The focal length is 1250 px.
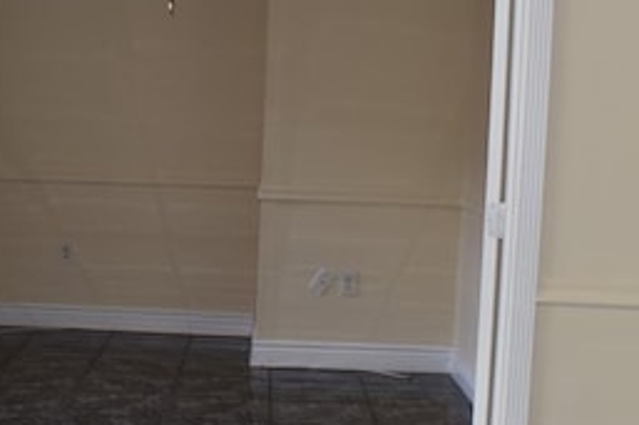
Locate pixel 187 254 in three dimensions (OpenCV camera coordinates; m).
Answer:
(-0.73, 0.23, 6.90)

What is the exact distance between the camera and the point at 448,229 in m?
6.16

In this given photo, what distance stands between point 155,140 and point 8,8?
1082mm

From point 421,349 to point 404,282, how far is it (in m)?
0.34

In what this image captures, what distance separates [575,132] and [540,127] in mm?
95

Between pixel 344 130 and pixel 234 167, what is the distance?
0.97m

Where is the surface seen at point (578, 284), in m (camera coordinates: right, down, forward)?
(0.63, 0.18, 3.17)

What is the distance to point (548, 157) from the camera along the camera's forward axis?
313 cm

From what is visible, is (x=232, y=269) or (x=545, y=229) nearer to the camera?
(x=545, y=229)

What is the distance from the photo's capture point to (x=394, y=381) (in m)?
5.95

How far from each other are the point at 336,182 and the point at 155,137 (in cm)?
124

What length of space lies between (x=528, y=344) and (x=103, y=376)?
303 cm

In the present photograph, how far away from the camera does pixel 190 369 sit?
6002 millimetres

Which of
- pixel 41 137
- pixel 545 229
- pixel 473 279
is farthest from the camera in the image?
pixel 41 137

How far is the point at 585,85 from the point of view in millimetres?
3123

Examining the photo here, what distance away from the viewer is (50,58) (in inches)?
266

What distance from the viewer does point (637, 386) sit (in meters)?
3.22

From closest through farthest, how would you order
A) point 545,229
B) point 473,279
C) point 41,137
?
point 545,229 → point 473,279 → point 41,137

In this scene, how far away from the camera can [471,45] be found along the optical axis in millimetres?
6015

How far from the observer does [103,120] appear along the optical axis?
680 centimetres

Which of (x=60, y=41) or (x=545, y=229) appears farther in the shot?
(x=60, y=41)

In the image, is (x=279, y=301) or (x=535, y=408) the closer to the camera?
(x=535, y=408)

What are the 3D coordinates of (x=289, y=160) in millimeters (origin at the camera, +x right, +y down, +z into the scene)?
(-147, -251, 6065)
